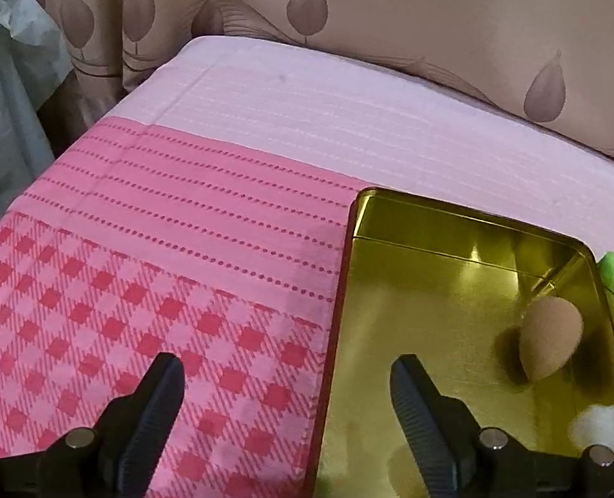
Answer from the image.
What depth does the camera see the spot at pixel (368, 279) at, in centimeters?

25.0 centimeters

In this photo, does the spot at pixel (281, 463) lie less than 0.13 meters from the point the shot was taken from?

no

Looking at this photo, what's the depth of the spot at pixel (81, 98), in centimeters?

51.3 centimeters

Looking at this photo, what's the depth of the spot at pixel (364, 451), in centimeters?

18.5 centimeters

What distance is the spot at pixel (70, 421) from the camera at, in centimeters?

17.1 centimeters

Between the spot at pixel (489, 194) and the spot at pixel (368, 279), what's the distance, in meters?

0.159 meters

